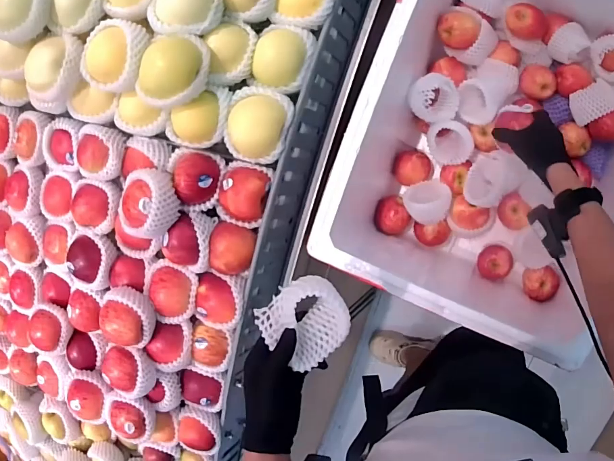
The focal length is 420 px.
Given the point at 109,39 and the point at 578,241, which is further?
the point at 109,39

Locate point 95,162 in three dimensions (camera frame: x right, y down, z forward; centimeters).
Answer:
(-31.7, -10.2, 56.0)

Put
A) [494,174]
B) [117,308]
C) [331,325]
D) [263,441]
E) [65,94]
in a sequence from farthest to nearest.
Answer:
1. [494,174]
2. [117,308]
3. [65,94]
4. [331,325]
5. [263,441]

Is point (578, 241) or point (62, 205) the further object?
point (62, 205)

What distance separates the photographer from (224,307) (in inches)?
23.67

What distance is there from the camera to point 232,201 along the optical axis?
559mm

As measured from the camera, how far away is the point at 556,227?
1.500 feet

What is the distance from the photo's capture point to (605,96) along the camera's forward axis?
56.7 centimetres

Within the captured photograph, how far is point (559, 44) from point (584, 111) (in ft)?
0.44

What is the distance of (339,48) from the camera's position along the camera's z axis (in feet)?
1.90

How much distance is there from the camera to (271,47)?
526 mm

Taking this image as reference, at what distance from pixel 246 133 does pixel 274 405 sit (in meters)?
0.34

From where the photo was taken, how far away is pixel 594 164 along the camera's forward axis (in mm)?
639

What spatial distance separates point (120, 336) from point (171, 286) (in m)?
0.11

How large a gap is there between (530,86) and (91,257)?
0.80m

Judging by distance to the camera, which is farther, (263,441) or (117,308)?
(117,308)

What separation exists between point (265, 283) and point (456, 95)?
457mm

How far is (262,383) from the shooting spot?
0.42 meters

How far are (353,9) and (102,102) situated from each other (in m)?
0.39

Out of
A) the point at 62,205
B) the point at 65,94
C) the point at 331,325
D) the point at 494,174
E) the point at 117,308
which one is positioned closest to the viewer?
the point at 331,325

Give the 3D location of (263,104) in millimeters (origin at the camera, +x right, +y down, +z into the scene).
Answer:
(-59, -163, 526)

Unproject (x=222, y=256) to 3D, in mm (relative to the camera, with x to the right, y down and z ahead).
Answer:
(-118, 35, 577)

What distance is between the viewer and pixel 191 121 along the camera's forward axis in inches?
21.12
